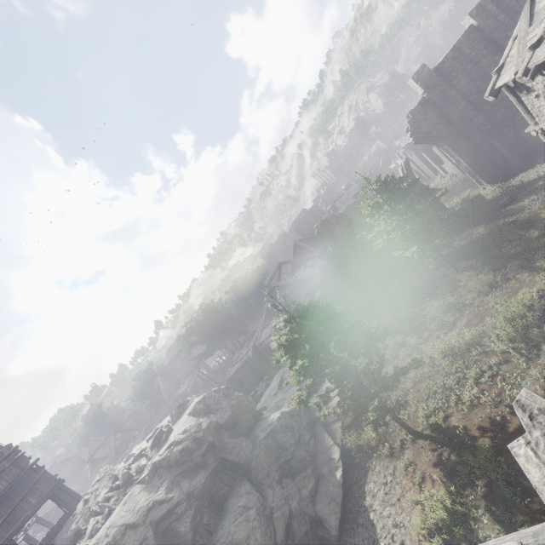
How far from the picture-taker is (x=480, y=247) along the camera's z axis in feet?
58.5

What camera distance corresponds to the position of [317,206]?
48.7 m

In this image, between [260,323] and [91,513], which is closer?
[91,513]

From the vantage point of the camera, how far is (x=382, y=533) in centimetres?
918

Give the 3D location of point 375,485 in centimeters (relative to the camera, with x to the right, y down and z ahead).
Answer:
(407, 838, 1071)

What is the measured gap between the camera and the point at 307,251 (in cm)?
3822

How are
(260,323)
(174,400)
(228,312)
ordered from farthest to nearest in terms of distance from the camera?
(228,312)
(260,323)
(174,400)

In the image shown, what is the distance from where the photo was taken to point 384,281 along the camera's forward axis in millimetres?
25969

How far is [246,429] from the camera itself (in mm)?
15133

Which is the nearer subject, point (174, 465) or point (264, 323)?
point (174, 465)

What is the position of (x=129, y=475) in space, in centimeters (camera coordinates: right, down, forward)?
(-711, 1006, 1350)

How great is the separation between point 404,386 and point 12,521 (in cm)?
2295

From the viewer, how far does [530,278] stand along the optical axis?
41.6 feet

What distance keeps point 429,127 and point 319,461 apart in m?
25.9

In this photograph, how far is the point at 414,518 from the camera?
8805 mm

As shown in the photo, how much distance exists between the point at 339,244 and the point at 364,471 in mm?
18181

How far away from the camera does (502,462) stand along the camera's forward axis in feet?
26.7

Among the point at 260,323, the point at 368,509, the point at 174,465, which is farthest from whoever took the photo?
the point at 260,323

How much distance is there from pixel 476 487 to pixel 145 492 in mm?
12776

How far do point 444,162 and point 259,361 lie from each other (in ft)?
110

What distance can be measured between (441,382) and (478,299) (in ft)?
17.2

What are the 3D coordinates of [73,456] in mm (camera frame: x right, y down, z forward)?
(-47384, 43934, 64938)

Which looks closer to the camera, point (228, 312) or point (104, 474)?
point (104, 474)
